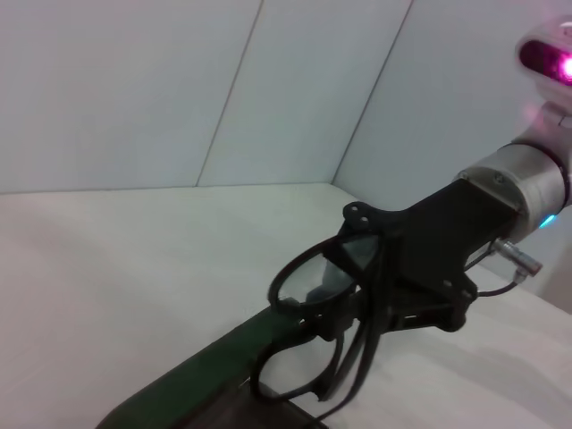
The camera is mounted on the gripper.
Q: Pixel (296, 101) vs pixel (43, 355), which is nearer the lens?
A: pixel (43, 355)
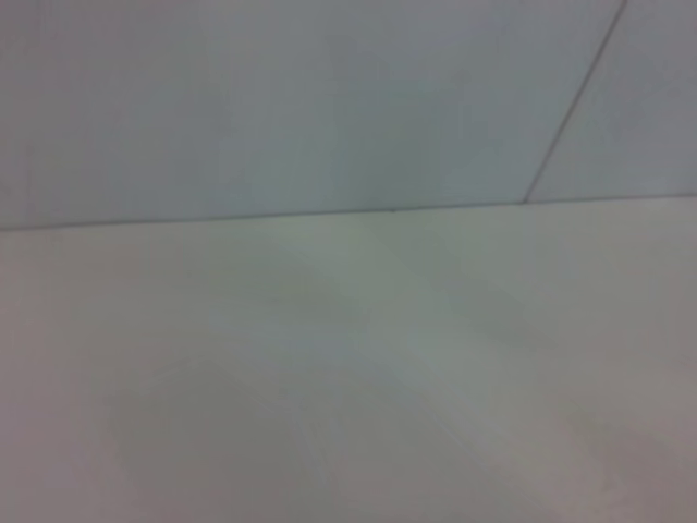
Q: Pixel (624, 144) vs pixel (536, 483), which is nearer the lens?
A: pixel (536, 483)
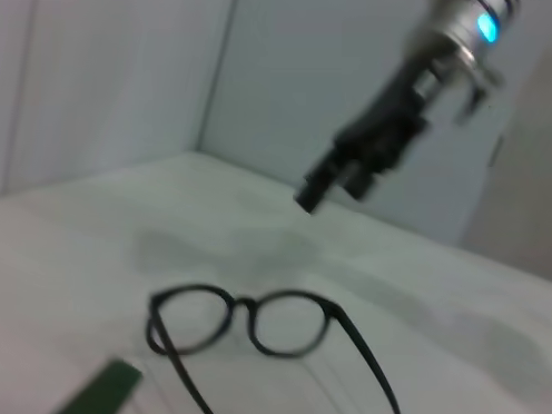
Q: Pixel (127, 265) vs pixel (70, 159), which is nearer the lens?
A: pixel (127, 265)
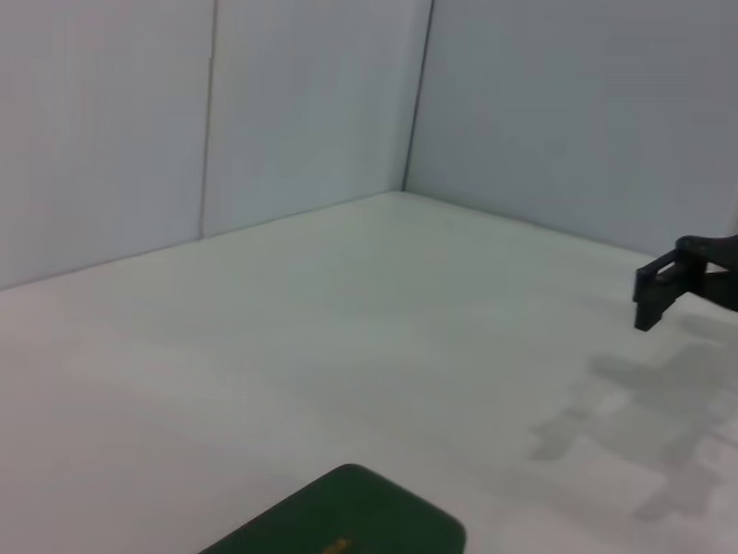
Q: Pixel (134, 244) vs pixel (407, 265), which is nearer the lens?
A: pixel (134, 244)
